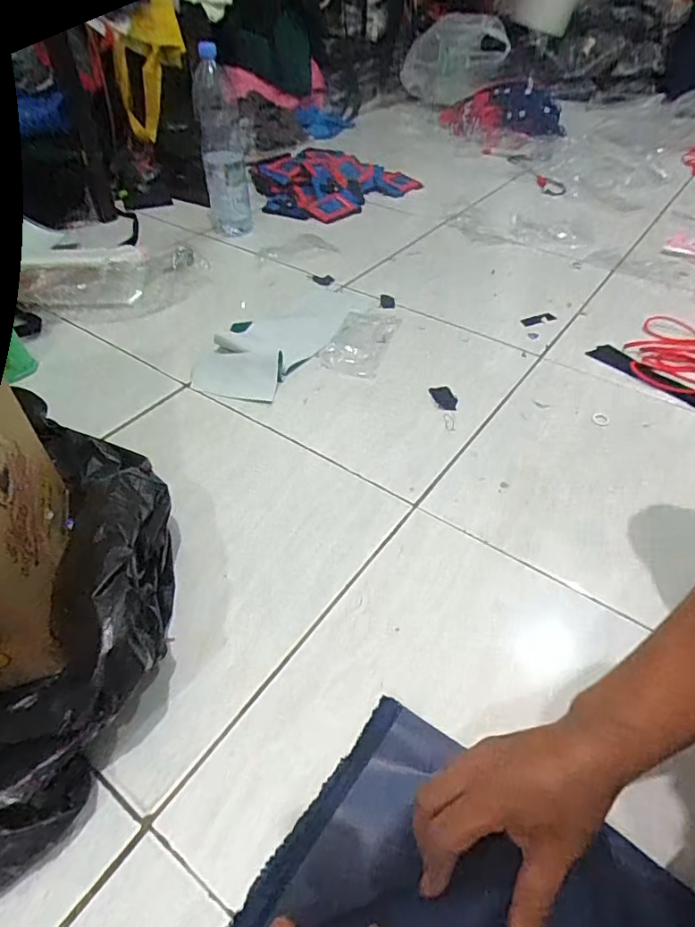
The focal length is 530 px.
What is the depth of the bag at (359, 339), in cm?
86.8
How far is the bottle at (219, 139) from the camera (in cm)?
106.1
